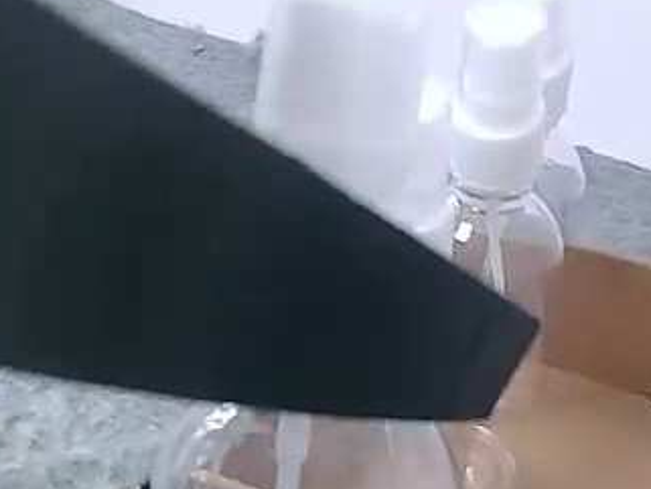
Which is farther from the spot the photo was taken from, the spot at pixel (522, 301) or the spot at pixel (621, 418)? The spot at pixel (621, 418).
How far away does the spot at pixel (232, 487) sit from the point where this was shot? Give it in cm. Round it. 11cm.
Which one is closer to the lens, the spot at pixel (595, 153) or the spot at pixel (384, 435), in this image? The spot at pixel (384, 435).
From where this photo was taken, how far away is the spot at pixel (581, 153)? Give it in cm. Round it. 49cm.
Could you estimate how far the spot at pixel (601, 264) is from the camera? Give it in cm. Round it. 31cm.
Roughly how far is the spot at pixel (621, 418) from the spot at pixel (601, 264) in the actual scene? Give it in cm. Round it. 5cm.
